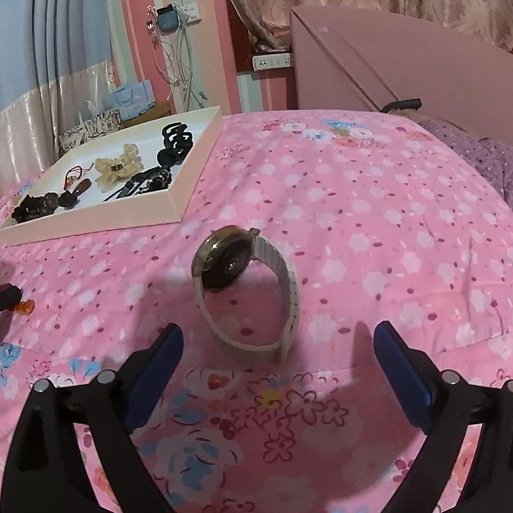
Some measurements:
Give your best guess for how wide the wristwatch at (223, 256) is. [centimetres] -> About 5.2 centimetres
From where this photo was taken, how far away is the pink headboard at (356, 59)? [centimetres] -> About 69.1 centimetres
